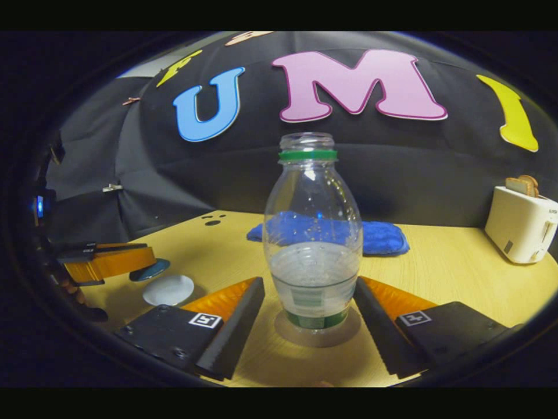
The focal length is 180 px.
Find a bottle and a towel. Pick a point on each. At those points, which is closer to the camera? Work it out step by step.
Bottle: at (312, 227), depth ~ 9.5 cm
Towel: at (384, 239), depth ~ 31.6 cm
Comparison: 9.5 < 31.6
Closer to the camera: bottle
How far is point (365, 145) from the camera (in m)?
0.36
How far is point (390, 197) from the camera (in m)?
0.43
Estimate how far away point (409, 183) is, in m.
0.38
